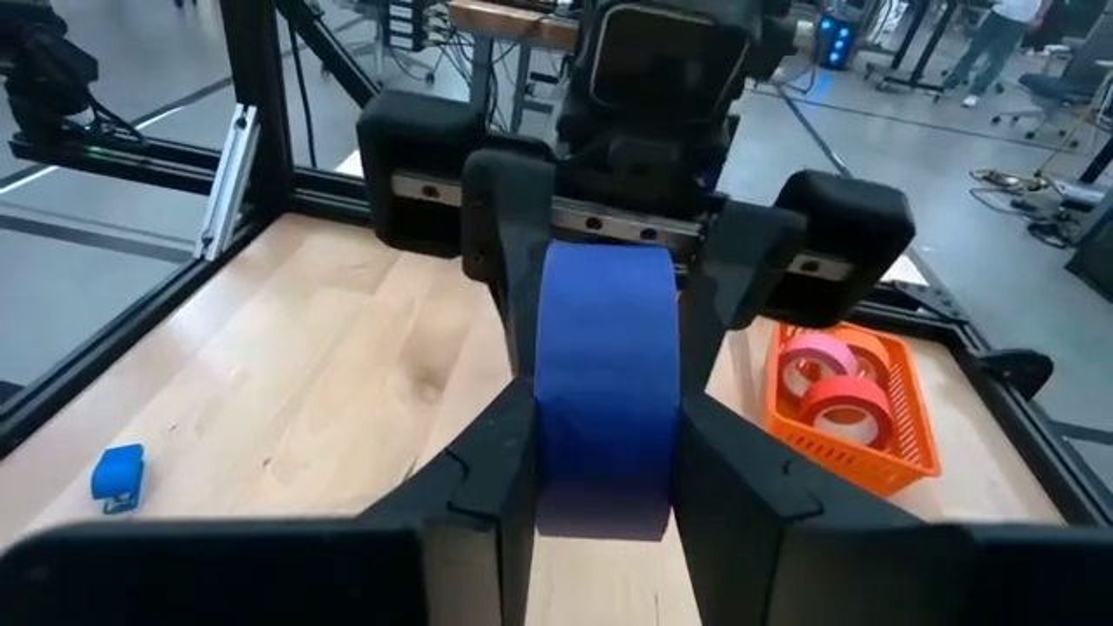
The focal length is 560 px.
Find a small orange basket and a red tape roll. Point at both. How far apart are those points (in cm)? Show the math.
Small orange basket: at (882, 470), depth ~ 37.6 cm
Red tape roll: at (844, 406), depth ~ 38.9 cm
Difference in the image plane ~ 4.6 cm
Depth difference = 38.9 - 37.6 = 1.3 cm
Straight-line distance = sqrt(difference in the image plane**2 + depth difference**2) = sqrt(4.6**2 + 1.3**2) = 4.8 cm
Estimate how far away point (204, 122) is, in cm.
250.0
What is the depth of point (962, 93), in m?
4.794
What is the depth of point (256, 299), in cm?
47.4
